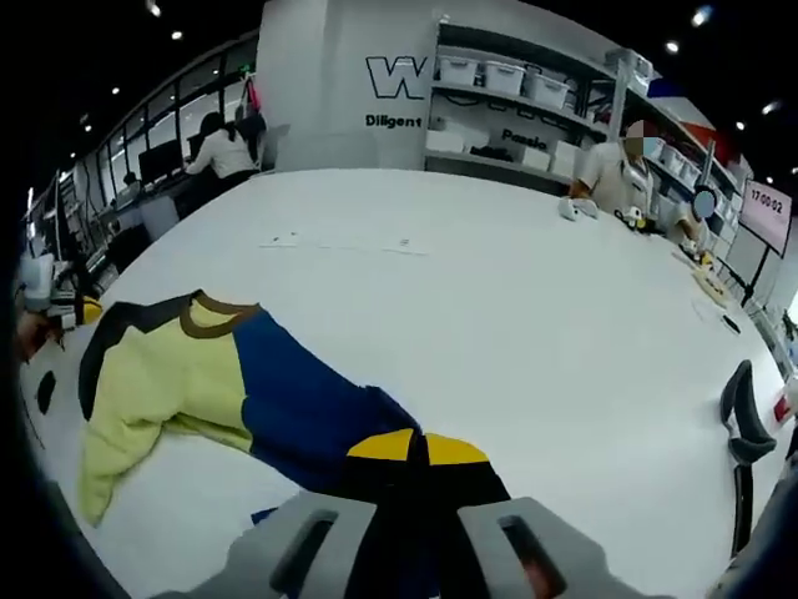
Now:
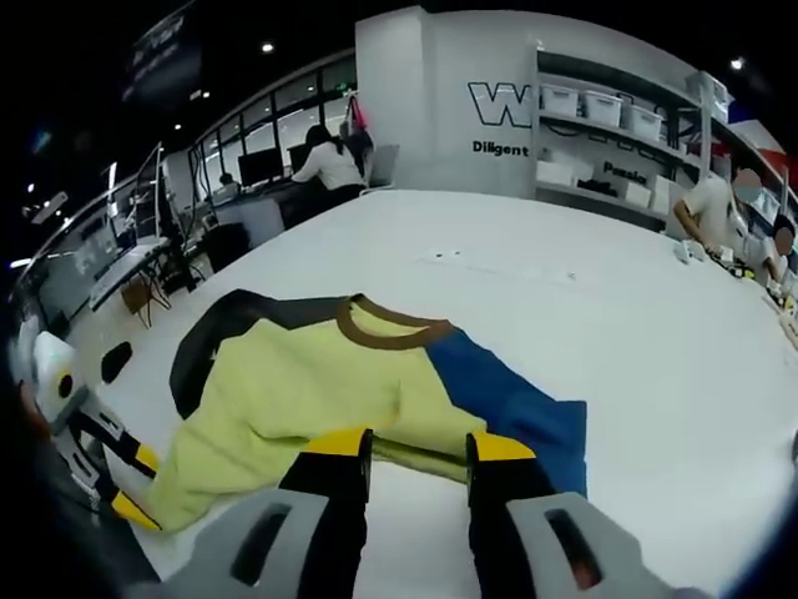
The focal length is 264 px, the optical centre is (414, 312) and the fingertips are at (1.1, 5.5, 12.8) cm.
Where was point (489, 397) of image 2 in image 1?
[272, 372]
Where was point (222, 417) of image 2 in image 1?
[107, 414]
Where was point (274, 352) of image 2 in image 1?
[134, 354]
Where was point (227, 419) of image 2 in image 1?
[110, 415]
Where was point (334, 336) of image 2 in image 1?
[177, 332]
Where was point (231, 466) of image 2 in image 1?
[115, 452]
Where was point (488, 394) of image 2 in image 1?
[272, 369]
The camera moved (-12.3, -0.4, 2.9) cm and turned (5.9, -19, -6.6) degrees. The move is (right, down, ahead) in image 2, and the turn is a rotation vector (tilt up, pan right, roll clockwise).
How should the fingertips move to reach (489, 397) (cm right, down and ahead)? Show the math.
In image 1: (272, 372)
Lens distortion: too large to triangulate
Estimated depth ≈ 20.7 cm
Right of the camera ≈ 6.2 cm
Down from the camera ≈ 7.1 cm
Offset = (right, down, depth) - fingertips = (6.2, 7.1, 20.7) - (1.1, 5.5, 12.8) = (5.1, 1.6, 7.9) cm
Between the fingers? no
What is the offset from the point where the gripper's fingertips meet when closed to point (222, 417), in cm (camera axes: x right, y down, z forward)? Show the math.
In image 1: (107, 414)
Lens distortion: too large to triangulate
Estimated depth ≈ 17.4 cm
Right of the camera ≈ -17.1 cm
Down from the camera ≈ 9.3 cm
Offset = (right, down, depth) - fingertips = (-17.1, 9.3, 17.4) - (1.1, 5.5, 12.8) = (-18.2, 3.8, 4.6) cm
Between the fingers? no
